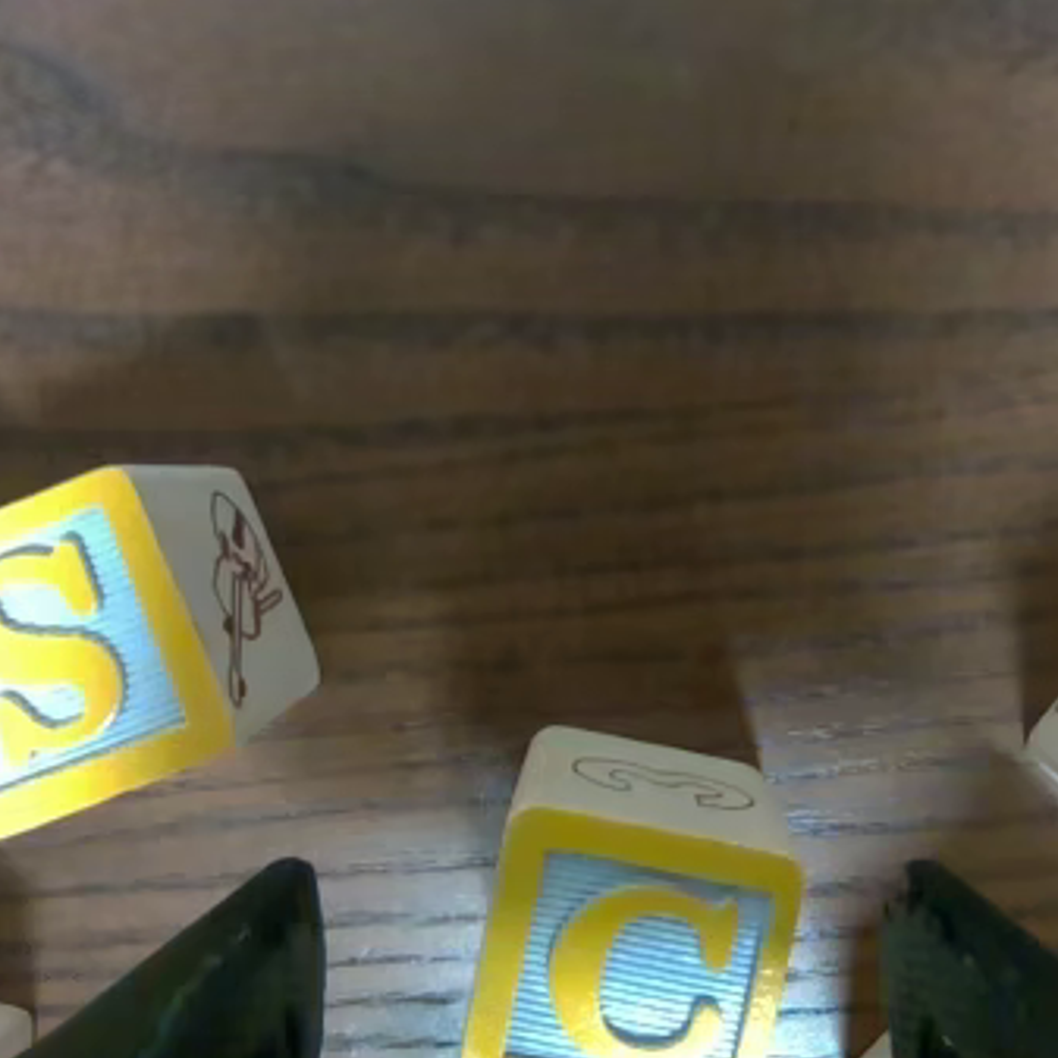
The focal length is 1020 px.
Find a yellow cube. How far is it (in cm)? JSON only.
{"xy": [67, 682], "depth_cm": 9.8}
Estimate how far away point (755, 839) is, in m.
0.099
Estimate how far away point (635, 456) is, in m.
0.125
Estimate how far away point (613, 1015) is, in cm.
9.9
